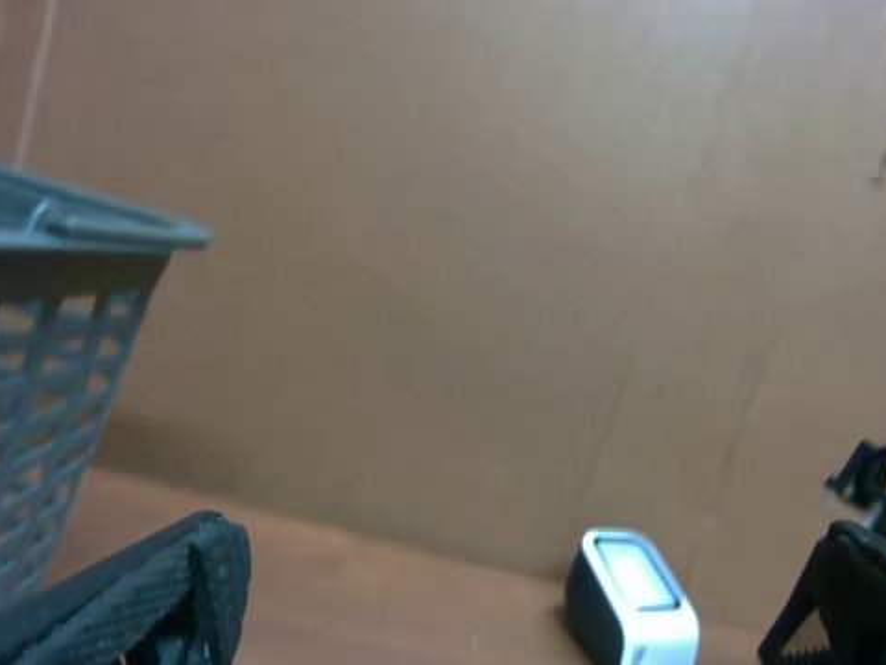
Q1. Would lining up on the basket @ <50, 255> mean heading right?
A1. no

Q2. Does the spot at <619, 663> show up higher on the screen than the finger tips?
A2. no

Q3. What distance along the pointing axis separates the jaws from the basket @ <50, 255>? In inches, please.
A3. 5.8

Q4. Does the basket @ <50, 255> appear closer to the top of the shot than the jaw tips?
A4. yes

